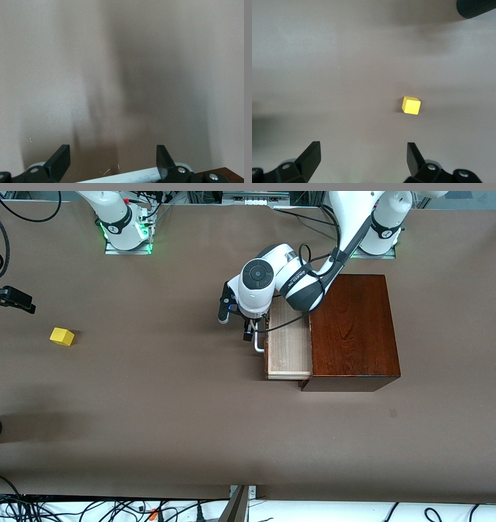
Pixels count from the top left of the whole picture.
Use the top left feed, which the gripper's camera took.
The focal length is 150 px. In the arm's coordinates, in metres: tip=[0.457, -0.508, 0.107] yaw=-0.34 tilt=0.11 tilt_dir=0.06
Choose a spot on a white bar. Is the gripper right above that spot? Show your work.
White bar: pixel (129, 176)
Spot straight below the gripper: (111, 123)
Error right in the image: about 0.016 m
Error up in the image: about -0.027 m
Image right, in the arm's axes = (cos(yaw), sin(yaw)) = (cos(-0.34), sin(-0.34)) = (0.943, -0.333)
Image up, in the arm's axes = (-sin(yaw), cos(yaw)) = (0.333, 0.943)
Move = error right * image right + error up * image up = 0.016 * (0.943, -0.333) + (-0.027) * (0.333, 0.943) = (0.006, -0.031) m
Goal = tip + move = (0.457, -0.508) + (0.006, -0.031) = (0.463, -0.539) m
Length of the move = sqrt(0.006^2 + (-0.031)^2) = 0.032 m
Lined up (within 0.02 m)? 0.032 >= 0.02, so no
